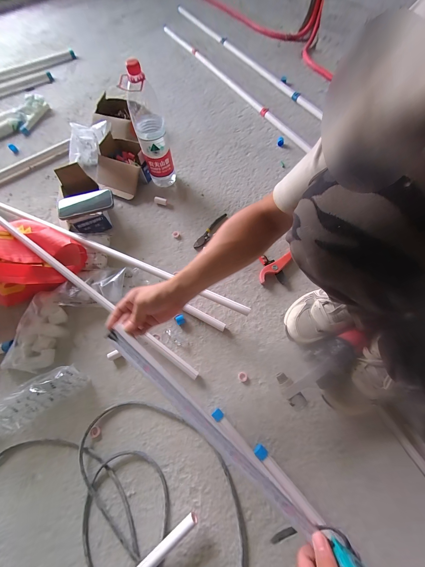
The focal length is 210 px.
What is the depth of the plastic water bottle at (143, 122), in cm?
62.2
